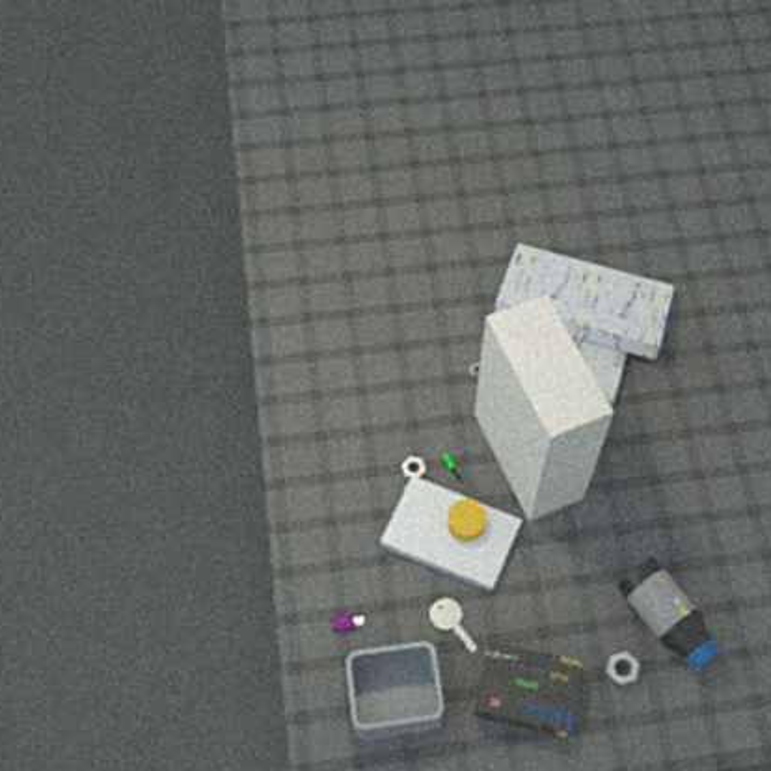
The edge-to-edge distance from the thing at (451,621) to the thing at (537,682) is 1.0 centimetres.
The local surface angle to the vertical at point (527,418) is 1 degree.
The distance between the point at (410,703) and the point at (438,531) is 15.7 centimetres.
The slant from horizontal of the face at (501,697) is 0 degrees.
